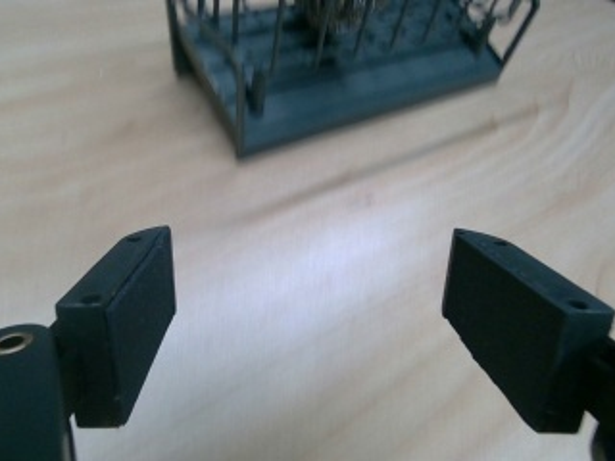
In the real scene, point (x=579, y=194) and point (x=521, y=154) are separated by 1.6 in, point to point.
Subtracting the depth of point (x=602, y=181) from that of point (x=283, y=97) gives -1.5 in.
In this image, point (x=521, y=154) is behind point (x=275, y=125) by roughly 1.9 in.
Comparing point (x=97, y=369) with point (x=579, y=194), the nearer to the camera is point (x=97, y=369).
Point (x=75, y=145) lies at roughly 8.7 in from the camera.
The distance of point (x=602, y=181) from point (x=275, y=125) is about 8.4 in.
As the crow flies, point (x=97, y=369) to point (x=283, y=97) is 8.1 in.
